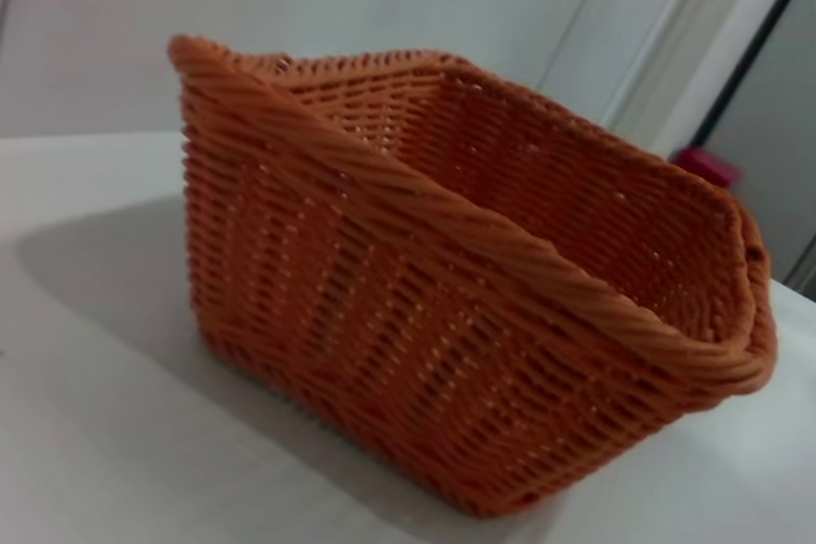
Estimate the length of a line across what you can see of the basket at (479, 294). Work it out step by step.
Real size ≈ 17.6 cm
Edge pixels: (186, 138), (707, 408)
Apparent size = √((707 - 186)² + (408 - 138)²) = 587 px
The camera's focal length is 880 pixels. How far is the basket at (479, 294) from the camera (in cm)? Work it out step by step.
Depth = focal length × real size / apparent size = 880 × 17.6 / 587 = 26.4 cm
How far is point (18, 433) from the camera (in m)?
0.247
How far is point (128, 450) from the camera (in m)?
0.260
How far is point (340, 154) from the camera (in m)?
0.243
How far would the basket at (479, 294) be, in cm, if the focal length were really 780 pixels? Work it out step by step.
Depth = focal length × real size / apparent size = 780 × 17.6 / 587 = 23.4 cm
